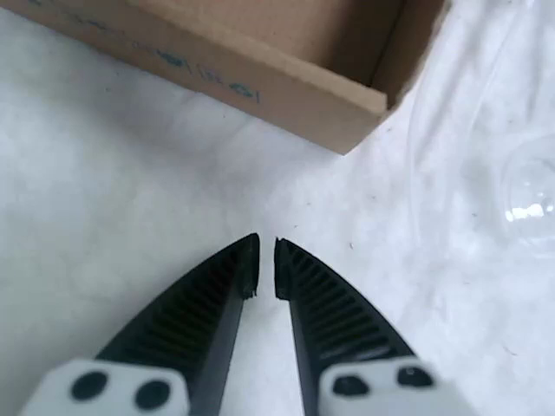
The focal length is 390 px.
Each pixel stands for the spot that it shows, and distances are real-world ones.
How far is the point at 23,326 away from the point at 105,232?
0.045 metres

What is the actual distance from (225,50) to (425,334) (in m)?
0.119

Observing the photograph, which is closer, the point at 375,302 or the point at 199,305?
the point at 199,305

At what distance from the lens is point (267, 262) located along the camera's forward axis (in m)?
0.148

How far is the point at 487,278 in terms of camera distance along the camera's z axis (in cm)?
14.8

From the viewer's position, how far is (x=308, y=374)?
8.7cm

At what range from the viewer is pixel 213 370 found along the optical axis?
0.091 metres

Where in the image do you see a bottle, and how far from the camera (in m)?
(512, 182), 0.151 m

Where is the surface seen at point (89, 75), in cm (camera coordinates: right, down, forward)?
(-7.7, -5.2, 15.4)

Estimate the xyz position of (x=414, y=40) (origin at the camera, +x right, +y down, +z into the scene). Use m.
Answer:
(0.037, -0.048, 0.112)

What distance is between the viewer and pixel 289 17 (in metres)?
0.154

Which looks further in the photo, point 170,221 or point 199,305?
point 170,221

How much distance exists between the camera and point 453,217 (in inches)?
5.87

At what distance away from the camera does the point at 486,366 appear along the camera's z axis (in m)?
0.145

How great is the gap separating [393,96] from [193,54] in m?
0.058

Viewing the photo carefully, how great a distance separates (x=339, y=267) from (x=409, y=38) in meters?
0.081

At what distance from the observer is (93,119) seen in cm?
15.2
